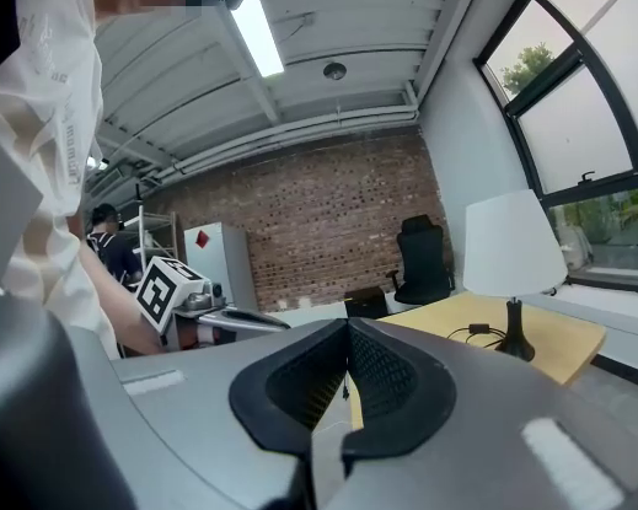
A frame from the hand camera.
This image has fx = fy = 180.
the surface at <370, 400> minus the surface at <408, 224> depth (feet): -6
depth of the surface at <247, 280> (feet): 7
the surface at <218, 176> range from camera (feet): 8
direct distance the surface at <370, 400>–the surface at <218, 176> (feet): 10
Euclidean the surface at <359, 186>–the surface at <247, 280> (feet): 6
